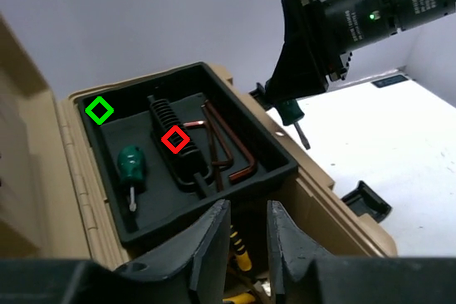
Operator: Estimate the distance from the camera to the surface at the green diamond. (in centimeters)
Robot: Roughly 48.3 centimeters
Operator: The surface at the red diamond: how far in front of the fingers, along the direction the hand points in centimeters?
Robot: Roughly 20.1 centimeters
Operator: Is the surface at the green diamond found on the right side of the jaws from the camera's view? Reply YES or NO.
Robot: NO
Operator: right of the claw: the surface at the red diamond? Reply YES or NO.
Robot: NO
